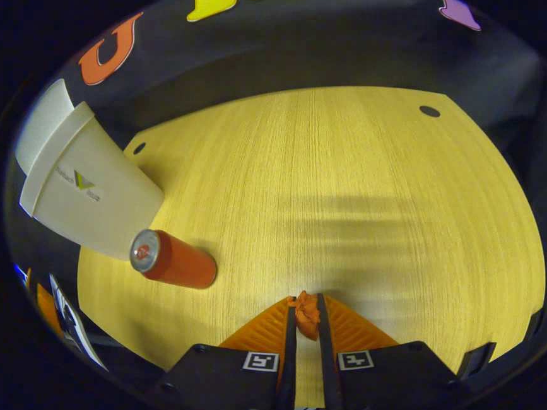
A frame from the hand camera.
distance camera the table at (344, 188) 28.0 centimetres.
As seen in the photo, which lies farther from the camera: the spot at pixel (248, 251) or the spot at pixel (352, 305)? The spot at pixel (248, 251).
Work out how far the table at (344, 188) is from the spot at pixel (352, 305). 18.4 centimetres.
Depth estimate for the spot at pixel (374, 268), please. 21.1 centimetres.
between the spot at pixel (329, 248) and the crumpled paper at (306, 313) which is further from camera The spot at pixel (329, 248).
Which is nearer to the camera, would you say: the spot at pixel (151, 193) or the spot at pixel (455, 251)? The spot at pixel (455, 251).
